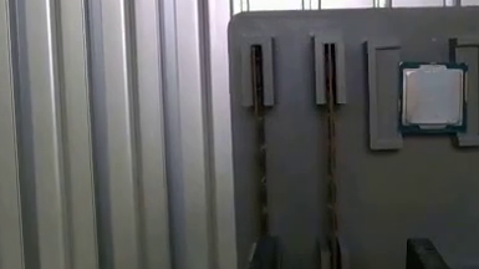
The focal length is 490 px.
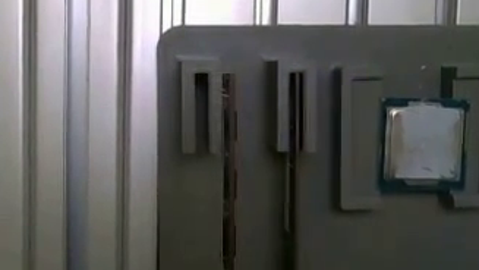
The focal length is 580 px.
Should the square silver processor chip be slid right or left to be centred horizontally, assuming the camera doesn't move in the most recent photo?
left
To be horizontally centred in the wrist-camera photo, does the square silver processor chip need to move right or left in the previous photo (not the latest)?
left
